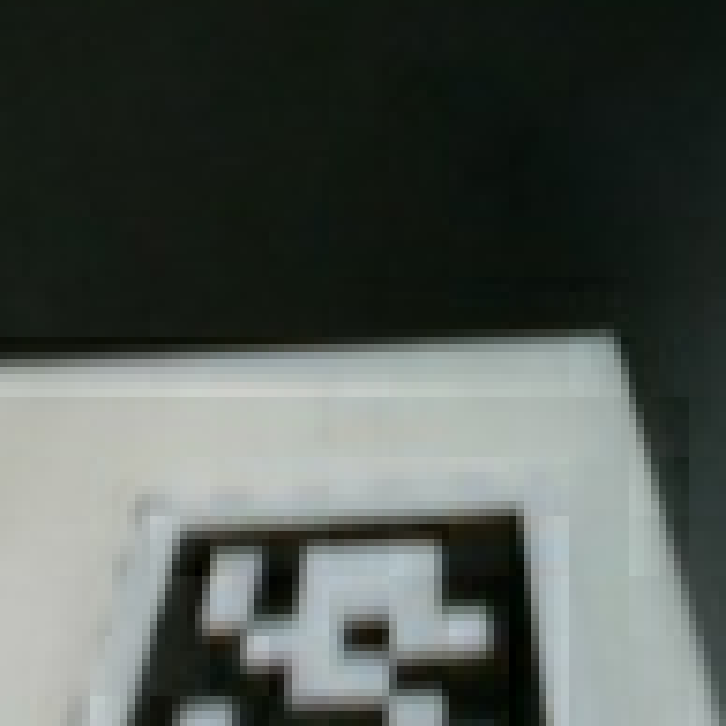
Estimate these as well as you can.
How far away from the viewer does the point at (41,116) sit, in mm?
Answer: Roughly 101 millimetres.
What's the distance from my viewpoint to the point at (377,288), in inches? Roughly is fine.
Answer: Looks like 4 inches.
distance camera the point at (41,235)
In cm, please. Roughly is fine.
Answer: That's 10 centimetres.
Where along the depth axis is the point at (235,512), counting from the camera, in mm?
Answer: The point at (235,512) sits about 78 millimetres away.
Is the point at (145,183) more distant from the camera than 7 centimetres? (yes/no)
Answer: Yes.
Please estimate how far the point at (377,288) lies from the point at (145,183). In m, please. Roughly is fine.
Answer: Somewhere around 0.02 metres.
